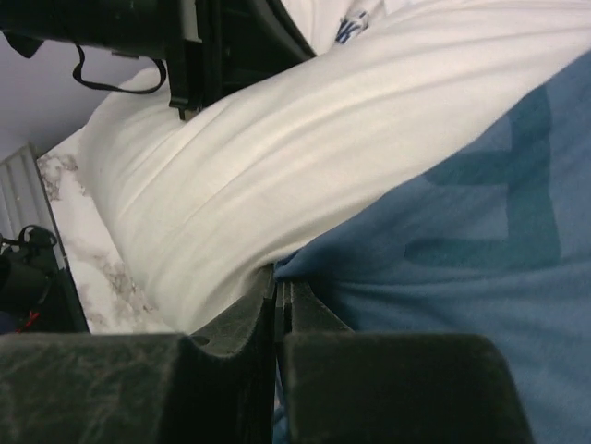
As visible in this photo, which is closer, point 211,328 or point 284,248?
point 211,328

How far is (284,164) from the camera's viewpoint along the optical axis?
0.475ft

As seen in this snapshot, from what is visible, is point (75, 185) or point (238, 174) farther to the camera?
point (75, 185)

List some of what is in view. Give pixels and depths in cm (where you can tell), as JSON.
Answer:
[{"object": "pillowcase", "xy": [462, 277]}, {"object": "pillow", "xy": [277, 157], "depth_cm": 14.7}]

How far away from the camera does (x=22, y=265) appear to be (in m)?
0.442

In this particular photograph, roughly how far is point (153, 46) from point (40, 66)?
0.499 m

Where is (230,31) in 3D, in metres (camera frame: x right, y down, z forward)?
(-0.035, -0.100, 0.189)

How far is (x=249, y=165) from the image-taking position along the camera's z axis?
151 mm

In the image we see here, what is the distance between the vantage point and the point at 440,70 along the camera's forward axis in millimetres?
140

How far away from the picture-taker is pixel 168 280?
0.164 m

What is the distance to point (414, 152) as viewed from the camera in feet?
0.444

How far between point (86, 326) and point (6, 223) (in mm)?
253

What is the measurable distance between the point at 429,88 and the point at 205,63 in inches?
4.61

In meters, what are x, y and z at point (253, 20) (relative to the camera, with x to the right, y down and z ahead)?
(-0.022, -0.104, 0.185)

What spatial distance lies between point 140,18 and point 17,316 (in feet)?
1.477

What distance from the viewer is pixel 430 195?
0.132 m

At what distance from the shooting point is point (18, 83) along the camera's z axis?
1.797 feet

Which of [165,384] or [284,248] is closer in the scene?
[165,384]
